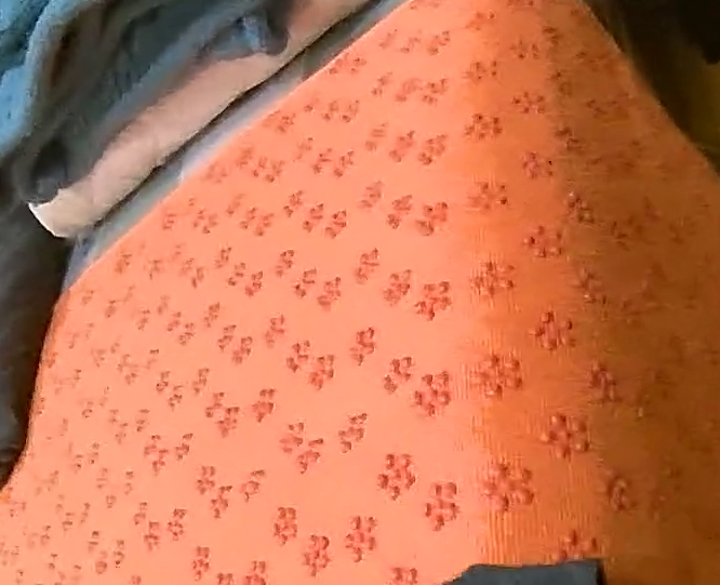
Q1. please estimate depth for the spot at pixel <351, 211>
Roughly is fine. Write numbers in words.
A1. two hundred seventy-three millimetres

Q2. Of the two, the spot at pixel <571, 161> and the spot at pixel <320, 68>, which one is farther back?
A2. the spot at pixel <320, 68>

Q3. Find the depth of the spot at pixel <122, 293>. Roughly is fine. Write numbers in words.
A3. four hundred fourteen millimetres

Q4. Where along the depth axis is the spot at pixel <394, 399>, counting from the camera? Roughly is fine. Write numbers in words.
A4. two hundred ten millimetres

